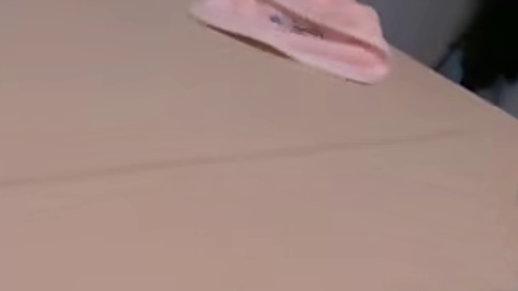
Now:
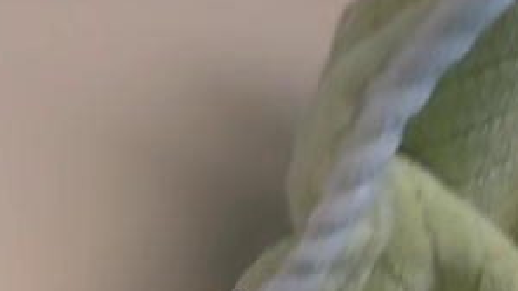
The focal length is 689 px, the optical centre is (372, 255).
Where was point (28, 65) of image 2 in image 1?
[285, 285]
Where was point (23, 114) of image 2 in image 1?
out of view
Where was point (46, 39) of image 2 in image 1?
[298, 262]
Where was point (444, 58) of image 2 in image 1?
out of view
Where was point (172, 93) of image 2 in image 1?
out of view
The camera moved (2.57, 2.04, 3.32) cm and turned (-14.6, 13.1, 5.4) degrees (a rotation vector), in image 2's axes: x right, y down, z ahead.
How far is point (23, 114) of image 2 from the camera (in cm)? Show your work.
Same point in image 1: out of view, so can't triangulate
Estimated depth ≈ 29.2 cm
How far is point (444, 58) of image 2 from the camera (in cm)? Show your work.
Same point in image 1: out of view, so can't triangulate
Estimated depth ≈ 14.7 cm
